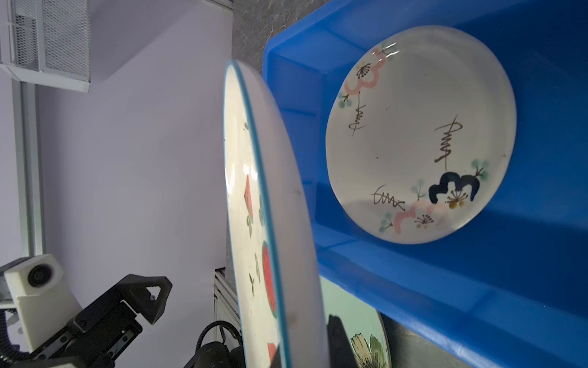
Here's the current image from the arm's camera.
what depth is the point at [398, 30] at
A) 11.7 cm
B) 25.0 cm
B
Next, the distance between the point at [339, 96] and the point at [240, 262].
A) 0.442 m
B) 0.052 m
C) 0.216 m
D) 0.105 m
C
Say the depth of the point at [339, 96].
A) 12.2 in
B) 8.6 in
A
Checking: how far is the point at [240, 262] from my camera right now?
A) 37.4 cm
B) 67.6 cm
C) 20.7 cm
C
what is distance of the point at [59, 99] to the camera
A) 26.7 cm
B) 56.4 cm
B
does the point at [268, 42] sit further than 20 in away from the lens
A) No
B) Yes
A
